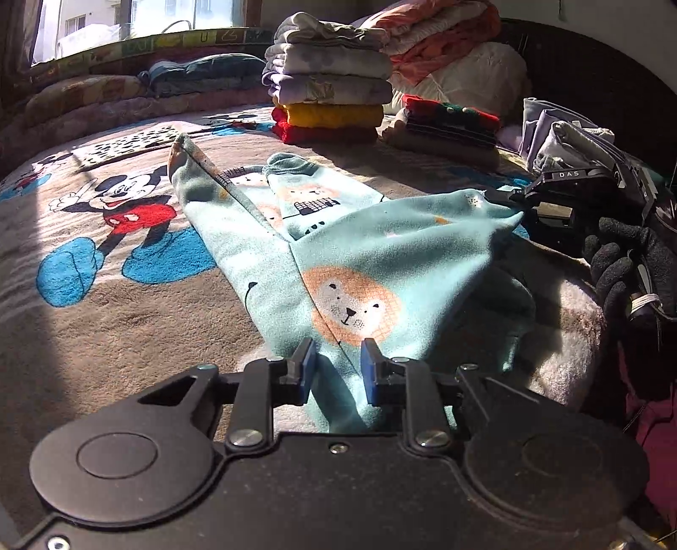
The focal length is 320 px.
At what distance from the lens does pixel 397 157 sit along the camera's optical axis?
540 millimetres

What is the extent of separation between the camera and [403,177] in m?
0.448

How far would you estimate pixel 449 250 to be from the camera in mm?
200

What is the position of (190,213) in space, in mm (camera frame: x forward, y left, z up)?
(277, 145, 57)

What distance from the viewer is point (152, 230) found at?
272 mm

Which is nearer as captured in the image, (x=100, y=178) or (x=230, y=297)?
(x=230, y=297)

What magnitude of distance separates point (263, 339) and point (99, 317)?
0.412ft

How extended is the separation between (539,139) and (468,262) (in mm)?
603

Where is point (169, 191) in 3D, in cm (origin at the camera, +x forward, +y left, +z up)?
(35.2, 21.9, 10.4)

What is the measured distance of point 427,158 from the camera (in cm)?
56.3

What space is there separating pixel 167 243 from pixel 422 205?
0.745 feet

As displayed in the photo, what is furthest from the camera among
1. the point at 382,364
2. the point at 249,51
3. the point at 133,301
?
the point at 249,51

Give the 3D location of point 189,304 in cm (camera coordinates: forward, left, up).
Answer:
(20.0, 10.4, -2.2)

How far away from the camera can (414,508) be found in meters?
0.042

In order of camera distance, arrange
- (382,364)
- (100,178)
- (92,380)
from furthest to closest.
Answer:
(100,178)
(92,380)
(382,364)

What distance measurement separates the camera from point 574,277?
278 mm

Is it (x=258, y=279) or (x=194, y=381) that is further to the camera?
(x=258, y=279)

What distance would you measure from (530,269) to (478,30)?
106.5 cm

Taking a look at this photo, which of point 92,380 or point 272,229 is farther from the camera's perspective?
point 272,229

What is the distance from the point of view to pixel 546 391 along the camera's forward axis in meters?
0.169

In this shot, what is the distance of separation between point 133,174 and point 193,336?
39.2 centimetres

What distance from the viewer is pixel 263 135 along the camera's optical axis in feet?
2.042

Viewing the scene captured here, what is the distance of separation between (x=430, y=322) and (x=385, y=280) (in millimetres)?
42
